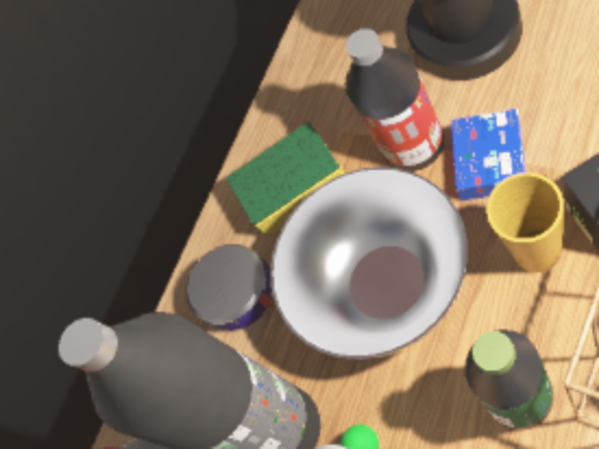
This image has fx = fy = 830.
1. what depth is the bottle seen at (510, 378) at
611 mm
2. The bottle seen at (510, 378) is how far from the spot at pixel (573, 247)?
210 mm
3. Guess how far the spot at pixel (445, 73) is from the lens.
881 mm
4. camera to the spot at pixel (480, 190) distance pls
809 mm
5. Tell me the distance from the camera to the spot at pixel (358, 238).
847 mm
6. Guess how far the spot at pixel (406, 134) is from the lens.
800 mm
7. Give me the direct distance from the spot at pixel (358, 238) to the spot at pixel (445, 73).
206 mm
